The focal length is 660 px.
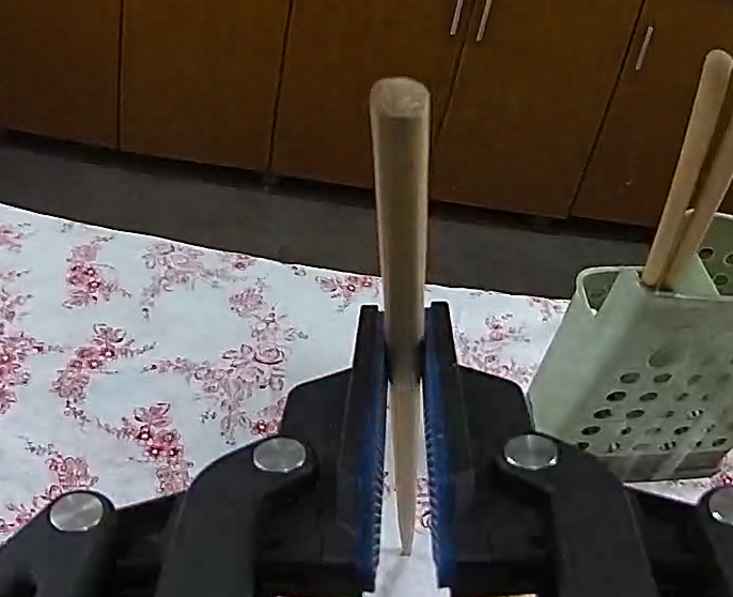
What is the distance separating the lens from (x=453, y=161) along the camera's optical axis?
1.530 m

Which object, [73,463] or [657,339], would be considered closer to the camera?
[657,339]

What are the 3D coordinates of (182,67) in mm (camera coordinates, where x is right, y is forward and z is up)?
(-422, 1377, 502)

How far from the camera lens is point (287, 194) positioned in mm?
1621

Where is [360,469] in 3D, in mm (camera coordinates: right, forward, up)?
(-1, 81, -22)

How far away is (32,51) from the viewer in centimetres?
134.5

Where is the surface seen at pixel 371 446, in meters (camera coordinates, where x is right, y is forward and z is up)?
(0.000, 0.086, -0.020)

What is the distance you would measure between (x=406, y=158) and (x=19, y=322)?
13.21 inches

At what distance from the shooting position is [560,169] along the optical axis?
5.056ft

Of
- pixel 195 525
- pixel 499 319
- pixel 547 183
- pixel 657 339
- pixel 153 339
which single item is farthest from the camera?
pixel 547 183

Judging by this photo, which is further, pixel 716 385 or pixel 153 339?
pixel 153 339

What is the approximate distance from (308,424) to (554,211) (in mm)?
1626

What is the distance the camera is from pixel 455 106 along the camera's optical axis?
4.708ft

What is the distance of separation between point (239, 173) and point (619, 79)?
0.958m

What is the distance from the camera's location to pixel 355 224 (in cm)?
157.4

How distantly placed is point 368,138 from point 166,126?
48.4 cm

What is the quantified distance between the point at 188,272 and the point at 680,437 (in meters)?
0.303

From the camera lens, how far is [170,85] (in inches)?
55.43

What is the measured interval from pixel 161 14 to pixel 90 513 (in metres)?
1.434

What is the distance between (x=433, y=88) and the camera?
4.608 ft

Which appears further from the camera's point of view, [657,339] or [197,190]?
[197,190]

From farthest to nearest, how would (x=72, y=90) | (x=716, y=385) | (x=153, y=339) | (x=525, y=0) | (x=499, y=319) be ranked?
(x=72, y=90)
(x=525, y=0)
(x=499, y=319)
(x=153, y=339)
(x=716, y=385)

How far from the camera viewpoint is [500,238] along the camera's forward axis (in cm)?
163.1
